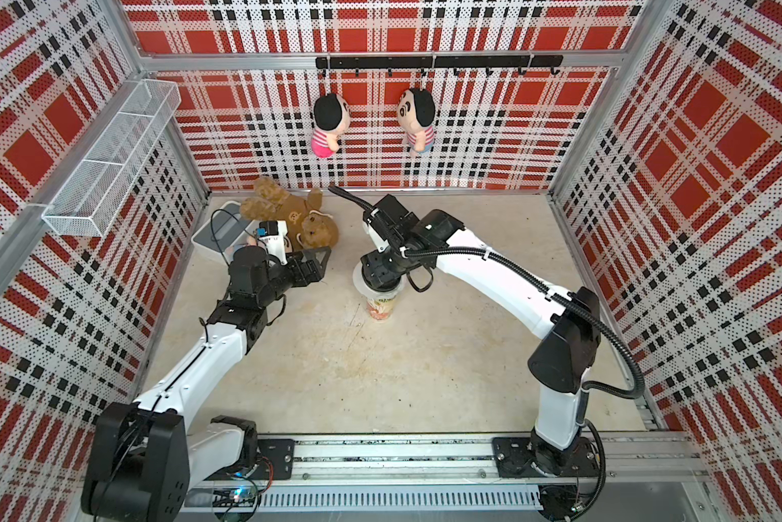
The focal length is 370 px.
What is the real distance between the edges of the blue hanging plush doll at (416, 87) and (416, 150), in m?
0.157
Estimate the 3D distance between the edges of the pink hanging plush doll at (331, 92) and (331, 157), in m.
0.167
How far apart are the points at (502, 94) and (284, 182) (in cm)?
73.4
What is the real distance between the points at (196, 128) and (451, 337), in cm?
91.8
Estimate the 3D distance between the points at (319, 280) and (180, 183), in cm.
67.7
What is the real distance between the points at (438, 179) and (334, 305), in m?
0.583
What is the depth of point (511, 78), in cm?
98.0
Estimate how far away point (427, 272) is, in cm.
65.3
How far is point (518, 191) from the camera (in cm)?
127.7
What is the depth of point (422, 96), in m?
0.941
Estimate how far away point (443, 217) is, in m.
0.586
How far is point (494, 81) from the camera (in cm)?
98.9
